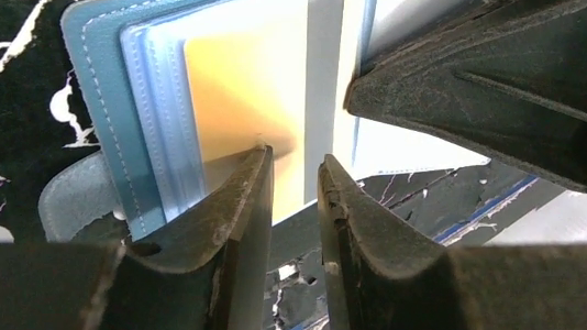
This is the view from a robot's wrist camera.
The orange card at <243, 83> is on the left or the right of the end effector? Tell me briefly. Easy: left.
Tell me how much farther the gripper must advance to line up with the orange card at <243, 83>. [metres] Tell me briefly. 0.008 m along the approach axis.
